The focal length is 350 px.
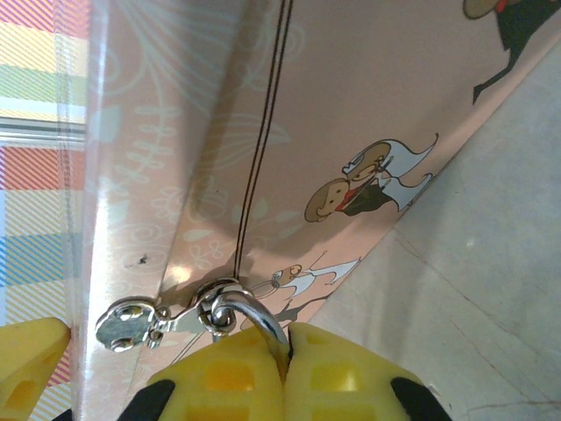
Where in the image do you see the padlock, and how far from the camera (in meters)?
[256,316], 0.081 meters

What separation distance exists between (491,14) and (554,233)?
47 mm

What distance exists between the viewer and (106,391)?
0.111 m

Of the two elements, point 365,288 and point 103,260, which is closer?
point 103,260

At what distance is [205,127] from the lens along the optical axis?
54 mm

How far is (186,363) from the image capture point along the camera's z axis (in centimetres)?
7.0

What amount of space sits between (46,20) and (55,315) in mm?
469

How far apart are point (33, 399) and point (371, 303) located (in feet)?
0.452

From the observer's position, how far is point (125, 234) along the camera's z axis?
0.205ft

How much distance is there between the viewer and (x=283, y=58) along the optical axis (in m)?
0.051

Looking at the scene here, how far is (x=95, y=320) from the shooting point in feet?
0.253

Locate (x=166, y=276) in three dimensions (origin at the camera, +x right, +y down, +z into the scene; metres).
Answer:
(-0.025, 0.015, 0.077)

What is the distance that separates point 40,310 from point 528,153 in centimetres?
72.0

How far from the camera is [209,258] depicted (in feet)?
0.264

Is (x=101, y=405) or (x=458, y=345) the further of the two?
(x=101, y=405)

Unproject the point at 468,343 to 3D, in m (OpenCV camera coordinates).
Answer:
(0.051, 0.035, 0.090)

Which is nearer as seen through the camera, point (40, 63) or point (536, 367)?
point (536, 367)

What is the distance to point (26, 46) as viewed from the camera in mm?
487
